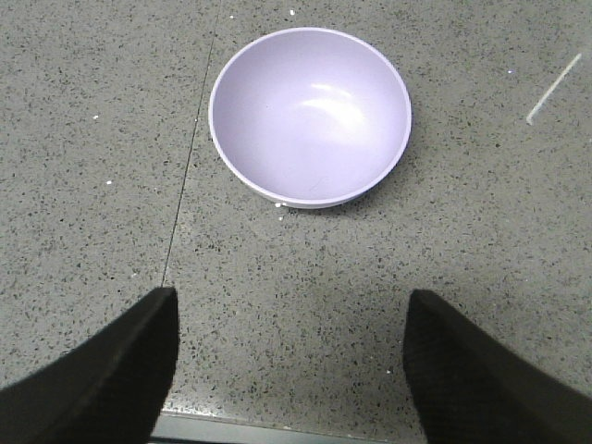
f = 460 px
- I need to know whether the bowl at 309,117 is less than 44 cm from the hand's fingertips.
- Yep.
